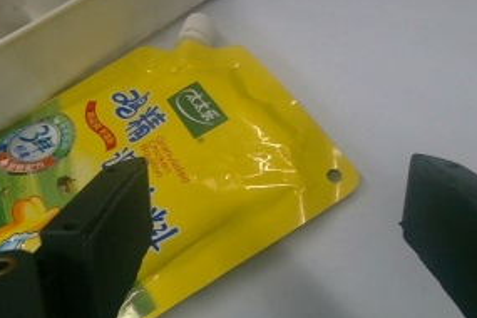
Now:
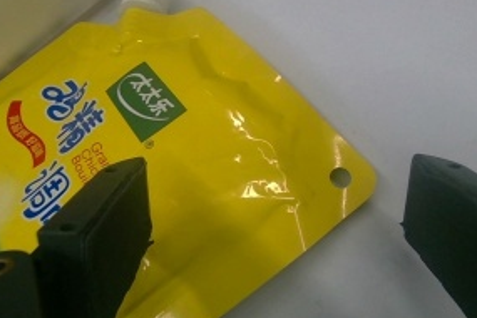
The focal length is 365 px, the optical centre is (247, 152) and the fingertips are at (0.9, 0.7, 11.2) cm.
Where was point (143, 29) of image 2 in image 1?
[195, 57]
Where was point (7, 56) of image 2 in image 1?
[83, 66]
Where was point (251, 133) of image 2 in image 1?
[274, 139]
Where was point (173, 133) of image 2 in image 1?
[218, 134]
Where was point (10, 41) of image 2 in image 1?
[88, 55]
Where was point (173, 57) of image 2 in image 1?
[218, 80]
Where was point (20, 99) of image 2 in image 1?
[96, 100]
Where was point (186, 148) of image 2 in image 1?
[226, 146]
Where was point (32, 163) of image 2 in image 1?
[105, 147]
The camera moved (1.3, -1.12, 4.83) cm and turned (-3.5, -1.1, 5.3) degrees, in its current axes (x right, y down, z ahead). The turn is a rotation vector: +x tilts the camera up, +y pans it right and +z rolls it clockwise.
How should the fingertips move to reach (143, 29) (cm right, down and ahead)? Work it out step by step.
Match in image 1: (195, 57)
Lens distortion: small
With the camera's turn undone = (195, 57) rotated by (3.5, 1.1, -5.3) degrees = (192, 38)
Parallax in x = 192 - 143 = 49 px
Pixels from centre = 192 - 247 = -55 px
Depth = (focal length × move right - pixels from centre × move ahead) / parallax = (365 × 1.3 - (-55) × 4.83) / 49 = (474.5 - (-265.65)) / 49 = 740.15 / 49 = 15.1 cm
Right of the camera = (x - centre x) × depth / focal length = (143 - 247) × 15.1 / 365 = -4.3 cm
Down from the camera = (y - centre y) × depth / focal length = (29 - 152) × 15.1 / 365 = -5.1 cm
Offset = (right, down, depth) - fingertips = (-4.3, -5.1, 15.1) - (0.9, 0.7, 11.2) = (-5.2, -5.8, 3.9) cm
Would the fingertips close on that exact spot? no
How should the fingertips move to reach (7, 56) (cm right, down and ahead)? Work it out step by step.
Match in image 1: (83, 66)
Lens distortion: small
With the camera's turn undone = (83, 66) rotated by (3.5, 1.1, -5.3) degrees = (81, 58)
Parallax in x = 81 - 7 = 74 px
Pixels from centre = 81 - 247 = -166 px
Depth = (focal length × move right - pixels from centre × move ahead) / parallax = (365 × 1.3 - (-166) × 4.83) / 74 = (474.5 - (-801.78)) / 74 = 1276.28 / 74 = 17.2 cm
Right of the camera = (x - centre x) × depth / focal length = (7 - 247) × 17.2 / 365 = -11.3 cm
Down from the camera = (y - centre y) × depth / focal length = (56 - 152) × 17.2 / 365 = -4.5 cm
Offset = (right, down, depth) - fingertips = (-11.3, -4.5, 17.2) - (0.9, 0.7, 11.2) = (-12.2, -5.2, 6.0) cm
Would the fingertips close on that exact spot? no
